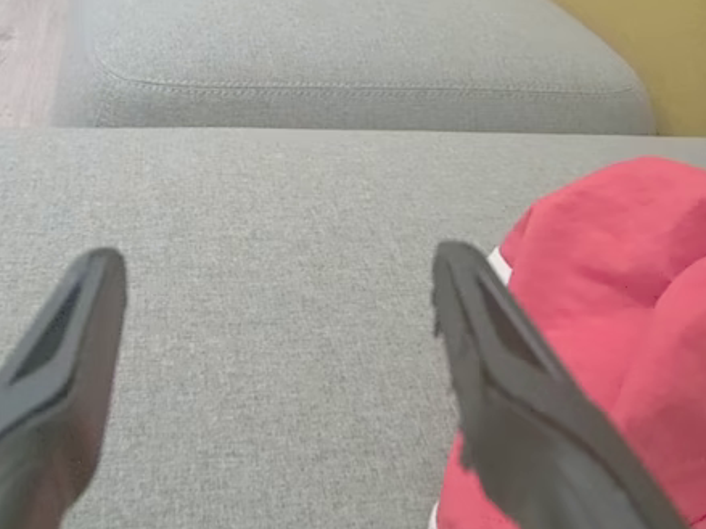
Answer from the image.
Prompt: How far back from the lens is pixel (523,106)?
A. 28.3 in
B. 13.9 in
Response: A

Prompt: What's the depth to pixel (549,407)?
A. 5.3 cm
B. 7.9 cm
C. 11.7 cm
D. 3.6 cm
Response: B

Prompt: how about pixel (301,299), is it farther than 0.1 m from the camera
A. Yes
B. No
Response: A

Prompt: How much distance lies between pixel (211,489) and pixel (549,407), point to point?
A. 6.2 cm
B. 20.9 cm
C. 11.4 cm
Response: B

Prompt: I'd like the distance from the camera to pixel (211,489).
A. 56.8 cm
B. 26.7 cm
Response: B

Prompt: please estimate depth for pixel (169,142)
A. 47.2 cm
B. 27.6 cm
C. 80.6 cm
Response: A

